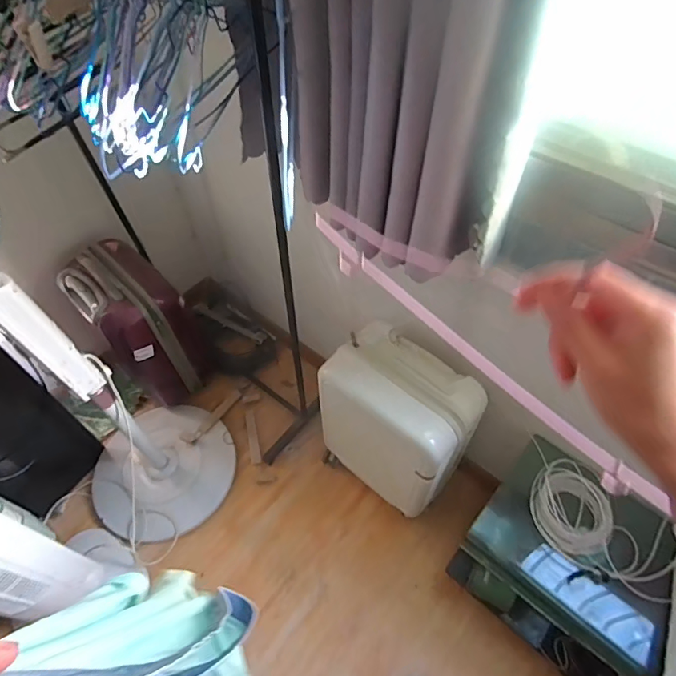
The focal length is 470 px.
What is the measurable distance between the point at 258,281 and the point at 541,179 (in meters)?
1.04

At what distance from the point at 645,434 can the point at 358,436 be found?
899 millimetres

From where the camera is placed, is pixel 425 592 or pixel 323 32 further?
pixel 425 592

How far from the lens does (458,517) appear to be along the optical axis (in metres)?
1.33

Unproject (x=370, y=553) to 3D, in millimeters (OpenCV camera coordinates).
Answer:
(87, 579, 1261)

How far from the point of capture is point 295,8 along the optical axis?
0.65 meters

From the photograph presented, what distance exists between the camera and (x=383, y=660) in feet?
3.73

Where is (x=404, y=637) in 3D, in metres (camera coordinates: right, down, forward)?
(0.167, 0.747, 1.169)

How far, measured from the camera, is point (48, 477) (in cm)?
134.6

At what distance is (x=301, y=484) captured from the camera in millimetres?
1392

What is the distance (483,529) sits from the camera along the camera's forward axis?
97.3cm

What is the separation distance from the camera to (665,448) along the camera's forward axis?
0.810ft

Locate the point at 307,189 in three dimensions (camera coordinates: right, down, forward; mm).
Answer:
(-57, -284, 895)

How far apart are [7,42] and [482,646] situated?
153.2 cm

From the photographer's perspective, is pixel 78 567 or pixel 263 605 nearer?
pixel 78 567

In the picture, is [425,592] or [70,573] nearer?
[70,573]

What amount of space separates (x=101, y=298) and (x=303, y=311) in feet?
1.74

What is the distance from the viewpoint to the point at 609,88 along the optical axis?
38.85 inches

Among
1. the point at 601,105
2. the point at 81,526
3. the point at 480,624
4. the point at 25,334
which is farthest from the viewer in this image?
the point at 81,526

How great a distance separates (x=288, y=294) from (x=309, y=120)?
360mm

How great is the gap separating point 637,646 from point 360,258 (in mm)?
897

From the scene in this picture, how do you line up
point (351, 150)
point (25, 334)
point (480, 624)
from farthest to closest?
point (480, 624), point (25, 334), point (351, 150)

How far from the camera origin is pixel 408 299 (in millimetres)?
402
